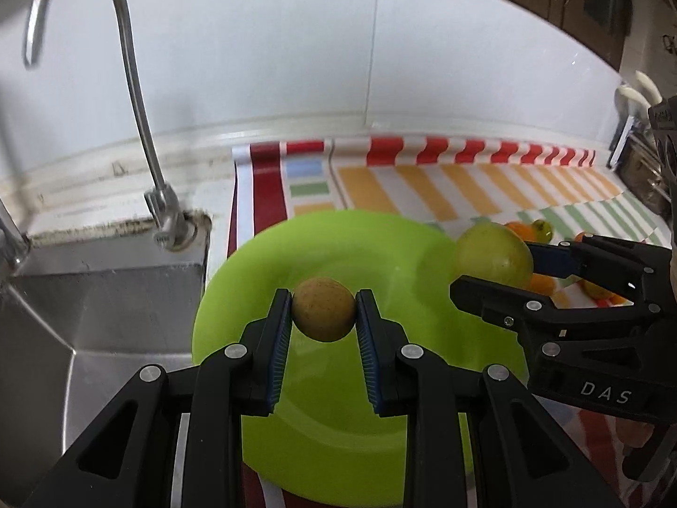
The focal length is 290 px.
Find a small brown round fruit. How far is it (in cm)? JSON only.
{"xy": [323, 315], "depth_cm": 10.6}
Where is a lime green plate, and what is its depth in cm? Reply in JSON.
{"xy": [374, 445], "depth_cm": 11.9}
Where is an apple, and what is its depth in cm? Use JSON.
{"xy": [493, 255], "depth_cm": 12.8}
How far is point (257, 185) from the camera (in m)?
0.310
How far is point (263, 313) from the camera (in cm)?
18.2
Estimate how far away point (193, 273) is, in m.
0.240
